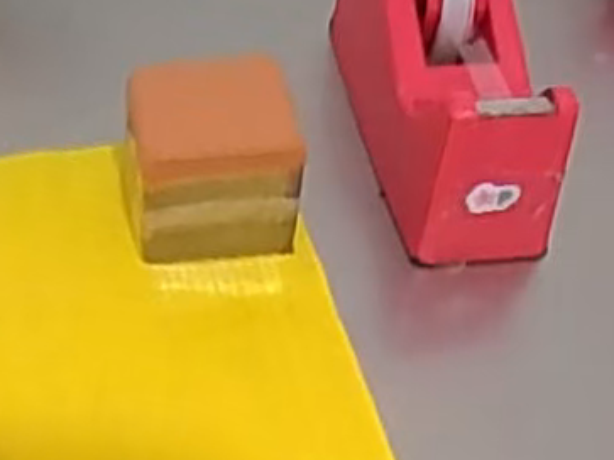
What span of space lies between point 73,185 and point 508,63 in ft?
0.615

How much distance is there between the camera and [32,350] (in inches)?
16.85

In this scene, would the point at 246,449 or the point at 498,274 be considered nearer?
the point at 246,449

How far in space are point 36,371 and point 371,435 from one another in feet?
0.399

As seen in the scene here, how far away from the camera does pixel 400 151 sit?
0.494 m

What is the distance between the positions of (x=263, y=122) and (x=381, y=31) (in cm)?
9.0

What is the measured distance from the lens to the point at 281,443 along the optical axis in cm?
41.7

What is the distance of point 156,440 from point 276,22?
1.454 feet

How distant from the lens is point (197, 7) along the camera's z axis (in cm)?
78.3

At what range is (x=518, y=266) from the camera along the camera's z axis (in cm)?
51.5

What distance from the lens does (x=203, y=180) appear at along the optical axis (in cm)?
43.7

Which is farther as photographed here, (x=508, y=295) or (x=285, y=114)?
(x=508, y=295)

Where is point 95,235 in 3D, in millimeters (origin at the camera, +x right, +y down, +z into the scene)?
(-84, 2, 464)

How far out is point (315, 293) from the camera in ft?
1.520

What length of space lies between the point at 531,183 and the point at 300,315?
0.104 m

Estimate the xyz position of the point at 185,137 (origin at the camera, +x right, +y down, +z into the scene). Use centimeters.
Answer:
(-4.5, -3.4, 43.8)

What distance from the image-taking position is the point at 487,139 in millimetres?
445

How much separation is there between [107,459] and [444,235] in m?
0.160

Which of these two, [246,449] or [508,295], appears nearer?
[246,449]

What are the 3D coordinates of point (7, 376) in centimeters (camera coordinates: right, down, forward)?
(-10.7, 5.3, 42.0)

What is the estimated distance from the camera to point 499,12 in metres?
0.504
